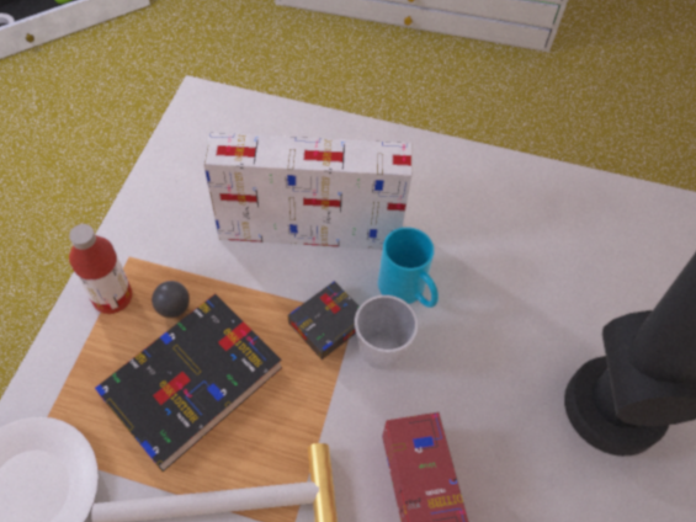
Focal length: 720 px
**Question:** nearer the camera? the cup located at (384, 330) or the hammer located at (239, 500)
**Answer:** The hammer.

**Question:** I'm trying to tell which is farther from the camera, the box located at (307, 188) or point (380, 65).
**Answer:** Point (380, 65).

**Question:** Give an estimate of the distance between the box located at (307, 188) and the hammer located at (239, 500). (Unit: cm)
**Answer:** 40.3 centimeters.

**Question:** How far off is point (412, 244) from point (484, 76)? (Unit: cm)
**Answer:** 137.7 centimeters.

